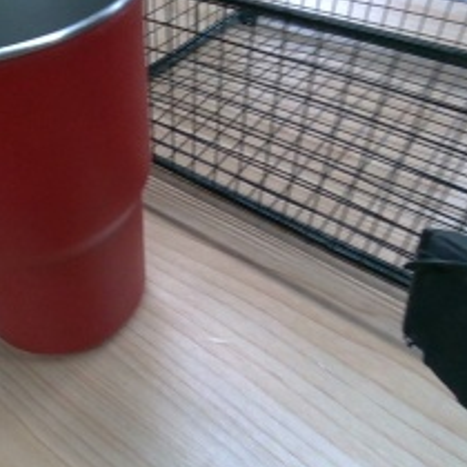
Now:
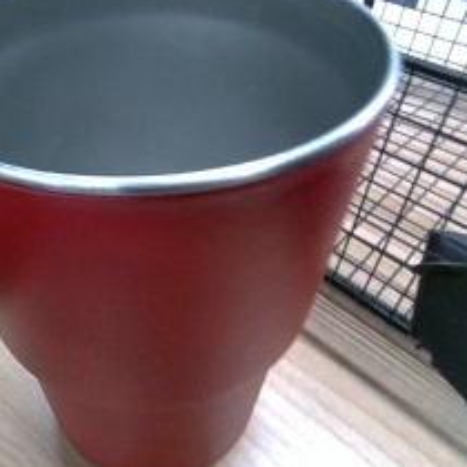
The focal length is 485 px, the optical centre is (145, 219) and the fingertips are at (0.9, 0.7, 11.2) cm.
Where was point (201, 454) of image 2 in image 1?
[107, 312]
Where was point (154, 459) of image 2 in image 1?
[69, 321]
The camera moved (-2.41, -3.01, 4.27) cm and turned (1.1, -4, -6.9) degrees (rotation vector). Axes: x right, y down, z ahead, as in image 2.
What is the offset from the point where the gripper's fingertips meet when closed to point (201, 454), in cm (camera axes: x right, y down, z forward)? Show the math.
Same point in image 1: (107, 312)
Lens distortion: small
Without the rotation = (107, 312) rotated by (-1.1, 4, 6.9) degrees = (129, 318)
Parallax in y = 318 - 454 = -136 px
Pixels from centre = 318 - 219 = 99 px
Depth = (focal length × move down - pixels from centre × move ahead) / parallax = (485 × (-3.01) - 99 × 4.27) / (-136) = (-1459.85 - 422.73) / (-136) = -1882.58 / (-136) = 13.8 cm
Right of the camera = (x - centre x) × depth / focal length = (201 - 145) × 13.8 / 485 = 1.6 cm
Down from the camera = (y - centre y) × depth / focal length = (454 - 219) × 13.8 / 485 = 6.7 cm
From the fingertips = (right, down, depth) - fingertips = (1.6, 6.7, 13.8) - (0.9, 0.7, 11.2) = (0.7, 6.0, 2.6) cm
Is that point where the fingertips would close? no
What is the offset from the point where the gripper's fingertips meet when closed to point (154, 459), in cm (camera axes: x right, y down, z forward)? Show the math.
Same point in image 1: (69, 321)
Lens distortion: small
Without the rotation = (69, 321) rotated by (-1.1, 4, 6.9) degrees = (91, 322)
Parallax in y = 322 - 459 = -137 px
Pixels from centre = 322 - 219 = 103 px
Depth = (focal length × move down - pixels from centre × move ahead) / parallax = (485 × (-3.01) - 103 × 4.27) / (-137) = (-1459.85 - 439.81) / (-137) = -1899.66 / (-137) = 13.9 cm
Right of the camera = (x - centre x) × depth / focal length = (154 - 145) × 13.9 / 485 = 0.3 cm
Down from the camera = (y - centre y) × depth / focal length = (459 - 219) × 13.9 / 485 = 6.9 cm
From the fingertips = (right, down, depth) - fingertips = (0.3, 6.9, 13.9) - (0.9, 0.7, 11.2) = (-0.6, 6.2, 2.7) cm
Is that point where the fingertips would close? no
